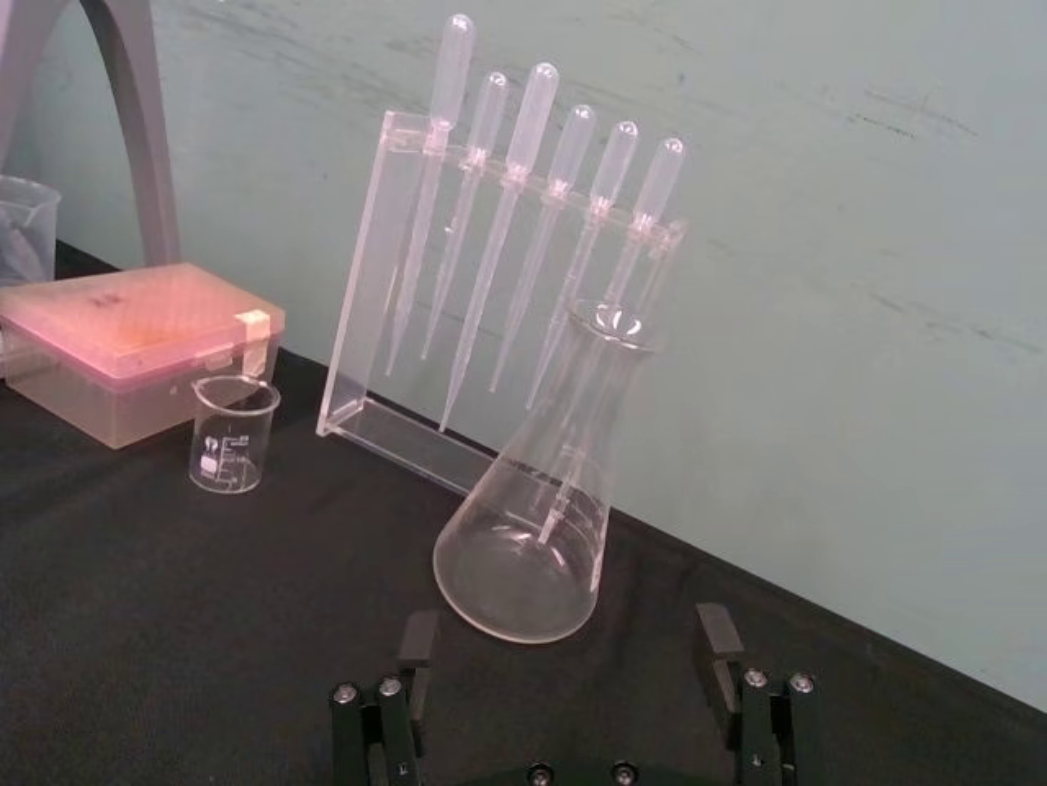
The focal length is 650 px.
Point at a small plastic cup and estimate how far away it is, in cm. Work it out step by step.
Location: (238, 405)
Edge pixels: (231, 494), (237, 376)
Apparent size = √((237 - 231)² + (494 - 376)²) = 118 px
Actual size ≈ 6.0 cm
Distance from the camera = focal length · actual size / apparent size = 650 · 6.0 / 118 = 33.1 cm
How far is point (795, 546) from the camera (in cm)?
66.7
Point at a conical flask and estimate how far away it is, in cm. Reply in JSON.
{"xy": [517, 557], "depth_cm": 32.6}
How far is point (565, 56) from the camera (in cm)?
58.4
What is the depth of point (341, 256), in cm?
72.7
